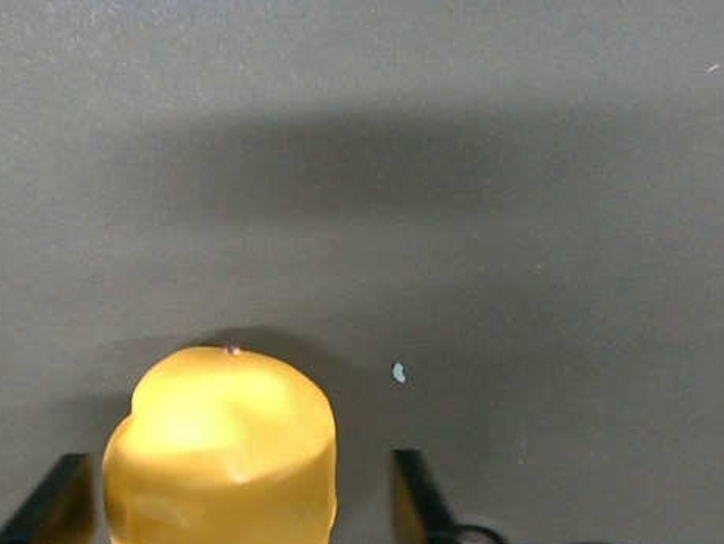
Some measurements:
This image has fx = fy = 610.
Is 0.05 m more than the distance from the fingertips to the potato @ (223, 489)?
Yes
